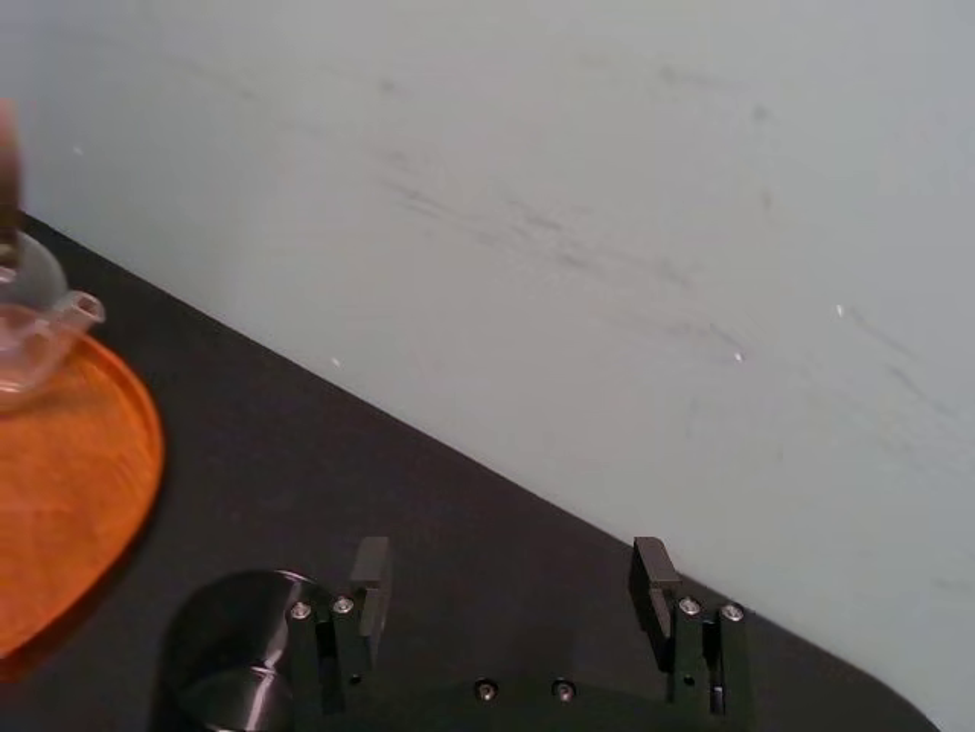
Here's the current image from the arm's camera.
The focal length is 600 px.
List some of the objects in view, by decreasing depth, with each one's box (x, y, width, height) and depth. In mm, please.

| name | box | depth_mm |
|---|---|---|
| round wooden tray | [0, 337, 163, 342] | 313 |
| clear glass teapot | [0, 291, 105, 121] | 298 |
| black cup | [154, 570, 169, 162] | 244 |

